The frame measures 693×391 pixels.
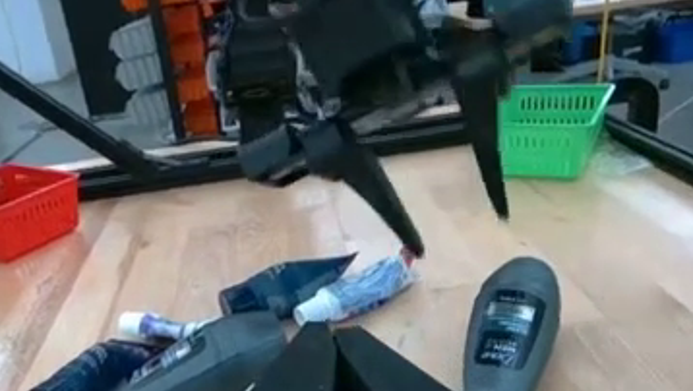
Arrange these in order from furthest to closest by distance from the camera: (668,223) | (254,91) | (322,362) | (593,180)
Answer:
1. (254,91)
2. (593,180)
3. (668,223)
4. (322,362)

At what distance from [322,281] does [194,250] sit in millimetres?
169

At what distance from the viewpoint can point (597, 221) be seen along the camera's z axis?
1.740 ft

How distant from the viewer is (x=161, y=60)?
8.480 feet

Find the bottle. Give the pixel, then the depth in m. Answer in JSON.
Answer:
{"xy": [510, 337], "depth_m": 0.341}

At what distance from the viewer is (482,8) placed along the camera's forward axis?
2.282 meters

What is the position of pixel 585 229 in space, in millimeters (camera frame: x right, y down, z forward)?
(185, 28, 518)

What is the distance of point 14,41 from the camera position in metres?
4.543

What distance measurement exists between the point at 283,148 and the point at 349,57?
6.9 cm

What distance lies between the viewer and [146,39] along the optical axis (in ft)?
8.597

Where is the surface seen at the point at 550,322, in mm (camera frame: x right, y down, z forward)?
(111, 71, 360)

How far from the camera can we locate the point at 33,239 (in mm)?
583

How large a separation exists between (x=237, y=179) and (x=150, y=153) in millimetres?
125

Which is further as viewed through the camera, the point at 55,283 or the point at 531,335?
the point at 55,283

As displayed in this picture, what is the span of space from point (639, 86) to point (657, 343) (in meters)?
0.452

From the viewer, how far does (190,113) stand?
2673 millimetres

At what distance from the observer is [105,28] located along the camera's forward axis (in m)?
3.338

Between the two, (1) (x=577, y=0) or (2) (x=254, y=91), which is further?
(1) (x=577, y=0)
